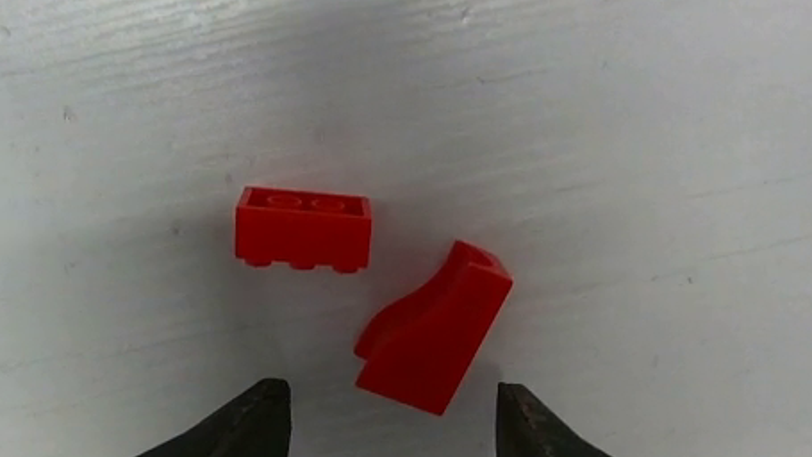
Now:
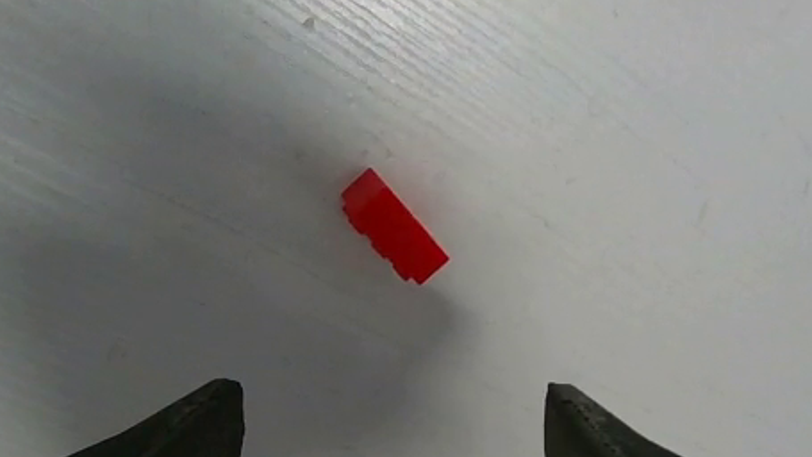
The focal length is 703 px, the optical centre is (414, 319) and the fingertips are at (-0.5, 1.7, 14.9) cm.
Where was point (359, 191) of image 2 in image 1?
[242, 228]
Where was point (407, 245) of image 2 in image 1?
[322, 237]
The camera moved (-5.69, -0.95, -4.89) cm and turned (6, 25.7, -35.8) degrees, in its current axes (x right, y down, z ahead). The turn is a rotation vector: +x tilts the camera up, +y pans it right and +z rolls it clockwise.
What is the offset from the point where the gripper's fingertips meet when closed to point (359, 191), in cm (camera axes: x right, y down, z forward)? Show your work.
Match in image 1: (242, 228)
Lens distortion: small
With the camera's turn undone = (242, 228) rotated by (-6, -25.7, 35.8) degrees = (-41, 78)
Disparity in x = -41 - 359 = -400 px
Pixels from centre = -41 - 414 = -455 px
Depth = (focal length × move right - pixels from centre × move ahead) / disparity = (703 × (-5.69) - (-455) × (-4.89)) / (-400) = (-4000.07 - 2224.95) / (-400) = -6225.02 / (-400) = 15.6 cm
Right of the camera = (x - centre x) × depth / focal length = (359 - 414) × 15.6 / 703 = -1.2 cm
Down from the camera = (y - centre y) × depth / focal length = (191 - 319) × 15.6 / 703 = -2.8 cm
From the fingertips = (right, down, depth) - fingertips = (-1.2, -2.8, 15.6) - (-0.5, 1.7, 14.9) = (-0.7, -4.5, 0.7) cm
If I closed now, would that point be between the fingertips? no
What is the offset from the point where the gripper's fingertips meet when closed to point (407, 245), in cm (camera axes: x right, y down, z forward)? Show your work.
Match in image 1: (322, 237)
Lens distortion: small
With the camera's turn undone = (322, 237) rotated by (-6, -25.7, 35.8) degrees = (40, 151)
Disparity in x = 40 - 407 = -367 px
Pixels from centre = 40 - 414 = -374 px
Depth = (focal length × move right - pixels from centre × move ahead) / disparity = (703 × (-5.69) - (-374) × (-4.89)) / (-367) = (-4000.07 - 1828.86) / (-367) = -5828.93 / (-367) = 15.9 cm
Right of the camera = (x - centre x) × depth / focal length = (407 - 414) × 15.9 / 703 = -0.2 cm
Down from the camera = (y - centre y) × depth / focal length = (245 - 319) × 15.9 / 703 = -1.7 cm
From the fingertips = (right, down, depth) - fingertips = (-0.2, -1.7, 15.9) - (-0.5, 1.7, 14.9) = (0.3, -3.4, 1.0) cm
If I closed now, would that point be between the fingertips? no
